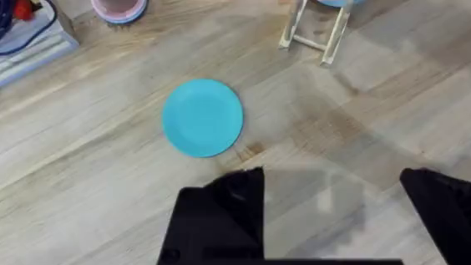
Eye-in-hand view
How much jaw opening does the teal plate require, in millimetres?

Around 116 mm across.

